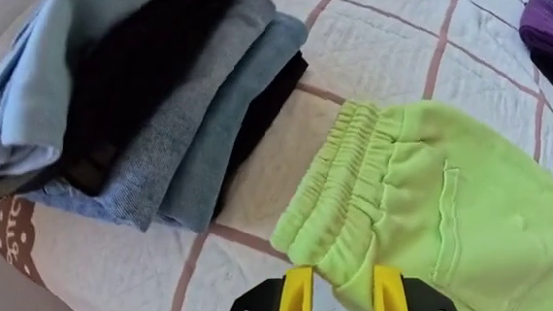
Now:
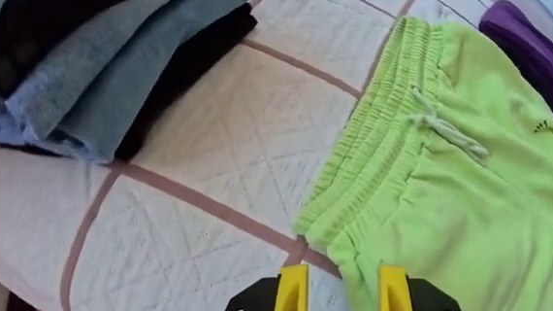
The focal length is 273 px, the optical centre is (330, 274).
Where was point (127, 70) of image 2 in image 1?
[206, 153]
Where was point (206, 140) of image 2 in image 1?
[283, 197]
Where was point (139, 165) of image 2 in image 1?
[225, 225]
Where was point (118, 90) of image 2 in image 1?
[202, 173]
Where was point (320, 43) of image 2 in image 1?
[371, 78]
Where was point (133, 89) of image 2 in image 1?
[215, 169]
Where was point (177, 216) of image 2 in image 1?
[268, 269]
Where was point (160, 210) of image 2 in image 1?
[252, 265]
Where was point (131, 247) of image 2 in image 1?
[230, 297]
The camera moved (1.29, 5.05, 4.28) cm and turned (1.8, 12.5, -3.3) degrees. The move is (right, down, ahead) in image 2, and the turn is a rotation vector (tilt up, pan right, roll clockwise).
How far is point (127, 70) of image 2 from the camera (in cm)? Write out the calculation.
In image 1: (206, 153)
Lens distortion: too large to triangulate
Depth ~ 13.4 cm
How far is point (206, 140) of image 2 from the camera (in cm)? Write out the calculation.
In image 1: (283, 197)
Lens distortion: too large to triangulate
Depth ~ 23.1 cm
